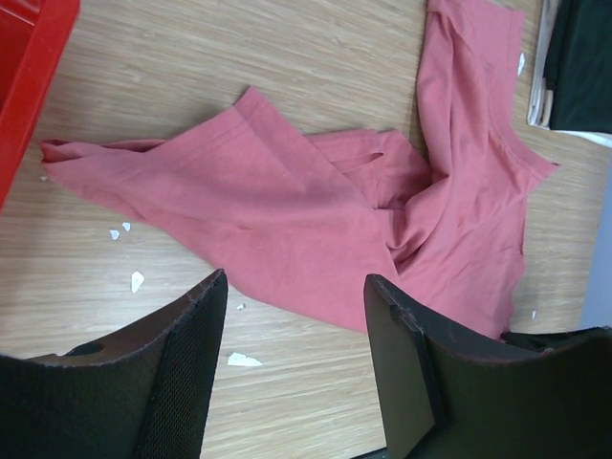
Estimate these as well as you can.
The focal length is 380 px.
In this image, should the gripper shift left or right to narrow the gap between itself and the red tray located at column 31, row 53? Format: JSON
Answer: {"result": "left"}
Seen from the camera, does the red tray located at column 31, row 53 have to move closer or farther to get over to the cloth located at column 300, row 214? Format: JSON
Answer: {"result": "farther"}
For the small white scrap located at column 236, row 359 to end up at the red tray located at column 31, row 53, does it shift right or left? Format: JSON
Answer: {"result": "left"}
